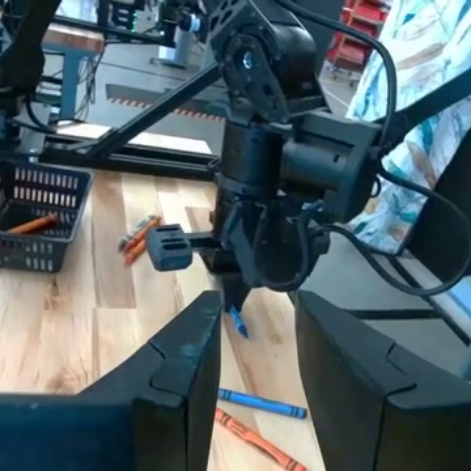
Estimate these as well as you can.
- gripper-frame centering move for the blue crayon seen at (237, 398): right: 0.1 centimeters, then down: 19.8 centimeters
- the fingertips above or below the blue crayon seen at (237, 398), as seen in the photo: above
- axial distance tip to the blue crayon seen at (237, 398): 19.9 centimeters
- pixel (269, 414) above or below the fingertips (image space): below
